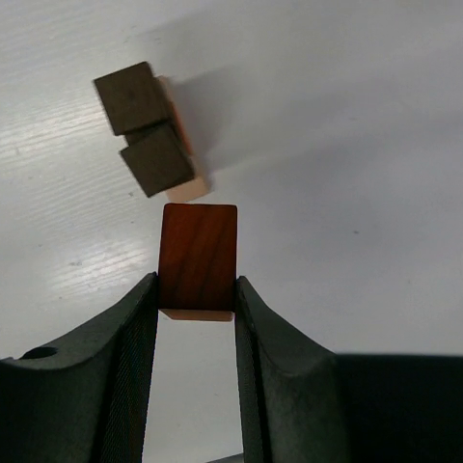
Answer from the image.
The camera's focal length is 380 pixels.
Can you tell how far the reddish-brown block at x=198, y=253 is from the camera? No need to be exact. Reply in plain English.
The reddish-brown block at x=198, y=253 sits 145 mm from the camera.
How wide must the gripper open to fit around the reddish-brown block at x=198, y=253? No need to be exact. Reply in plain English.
A gripper closing on the reddish-brown block at x=198, y=253 needs an opening of about 29 mm.
